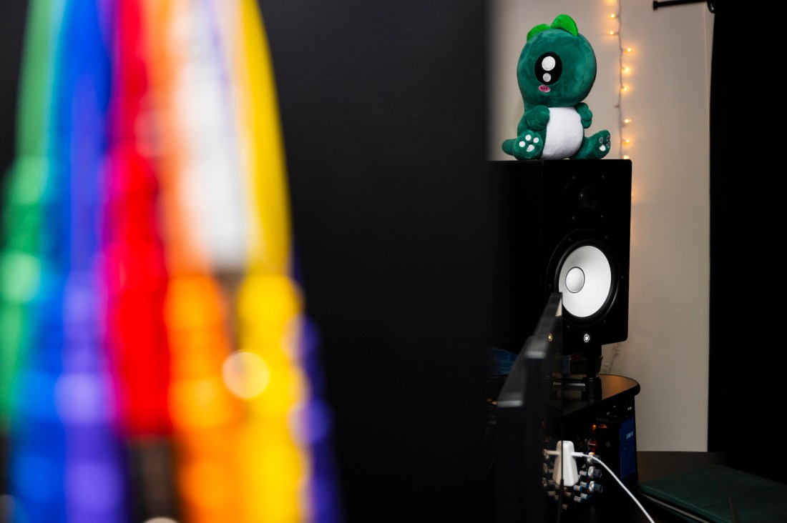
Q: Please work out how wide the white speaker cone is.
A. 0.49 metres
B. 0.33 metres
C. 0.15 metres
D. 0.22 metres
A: C
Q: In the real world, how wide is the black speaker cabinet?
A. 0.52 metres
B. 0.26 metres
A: B
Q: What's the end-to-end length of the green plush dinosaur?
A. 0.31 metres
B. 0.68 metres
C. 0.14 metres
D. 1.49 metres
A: A
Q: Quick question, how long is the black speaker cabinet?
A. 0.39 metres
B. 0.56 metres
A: A
